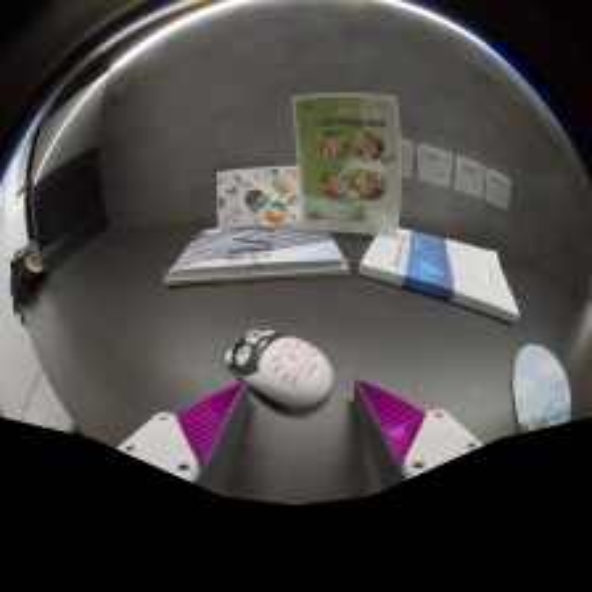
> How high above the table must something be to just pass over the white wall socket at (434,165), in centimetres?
roughly 23 centimetres
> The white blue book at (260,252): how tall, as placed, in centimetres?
roughly 2 centimetres
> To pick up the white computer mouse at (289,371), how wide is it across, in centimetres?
roughly 6 centimetres
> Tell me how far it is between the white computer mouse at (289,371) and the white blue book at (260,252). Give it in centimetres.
roughly 27 centimetres
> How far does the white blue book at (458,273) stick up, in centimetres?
roughly 3 centimetres
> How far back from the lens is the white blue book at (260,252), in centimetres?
roughly 41 centimetres
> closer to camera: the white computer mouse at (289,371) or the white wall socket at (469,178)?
the white computer mouse
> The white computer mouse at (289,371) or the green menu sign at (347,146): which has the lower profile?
the white computer mouse
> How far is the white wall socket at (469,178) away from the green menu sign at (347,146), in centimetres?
roughly 32 centimetres
